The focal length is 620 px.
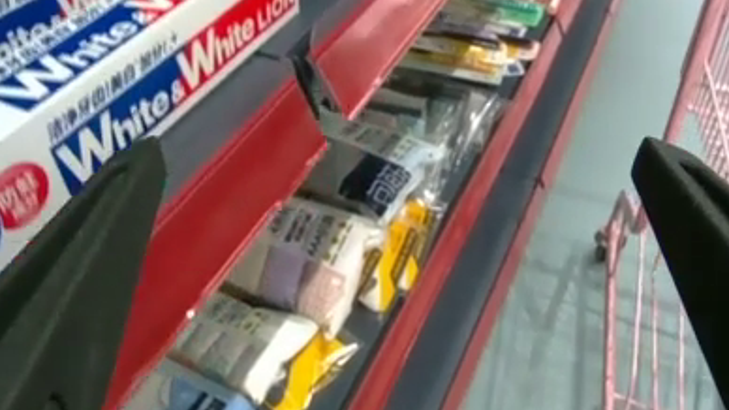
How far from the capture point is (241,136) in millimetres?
253

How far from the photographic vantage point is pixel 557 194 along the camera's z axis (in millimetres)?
1494

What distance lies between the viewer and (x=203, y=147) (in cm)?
24.5

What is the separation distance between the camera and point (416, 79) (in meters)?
0.917

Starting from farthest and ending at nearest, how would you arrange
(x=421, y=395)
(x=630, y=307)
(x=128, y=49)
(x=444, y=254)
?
1. (x=630, y=307)
2. (x=421, y=395)
3. (x=444, y=254)
4. (x=128, y=49)

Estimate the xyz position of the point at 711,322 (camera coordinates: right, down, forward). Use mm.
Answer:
(58, 20, 105)

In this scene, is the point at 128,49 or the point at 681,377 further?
the point at 681,377

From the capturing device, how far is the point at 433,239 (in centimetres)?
71.5

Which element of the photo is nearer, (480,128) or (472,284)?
(480,128)

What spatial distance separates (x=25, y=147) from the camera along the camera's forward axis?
19.2cm

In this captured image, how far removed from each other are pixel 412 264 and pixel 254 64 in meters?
0.457

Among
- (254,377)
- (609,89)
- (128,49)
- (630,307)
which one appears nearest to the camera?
(128,49)

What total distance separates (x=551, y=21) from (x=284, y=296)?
0.752 metres

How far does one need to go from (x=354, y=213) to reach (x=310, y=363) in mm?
163

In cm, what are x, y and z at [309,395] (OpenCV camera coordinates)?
(-5.4, 18.8, 62.4)

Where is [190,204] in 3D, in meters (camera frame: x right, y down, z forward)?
(-0.064, 0.000, 0.232)

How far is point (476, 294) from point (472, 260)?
0.243 feet

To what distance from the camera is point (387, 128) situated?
77.0 centimetres

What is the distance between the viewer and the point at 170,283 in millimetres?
227

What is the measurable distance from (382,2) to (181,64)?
132mm

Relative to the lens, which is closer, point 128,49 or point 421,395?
point 128,49

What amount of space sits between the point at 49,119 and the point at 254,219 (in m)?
0.089

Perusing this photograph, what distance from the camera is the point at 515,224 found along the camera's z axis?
4.190 feet
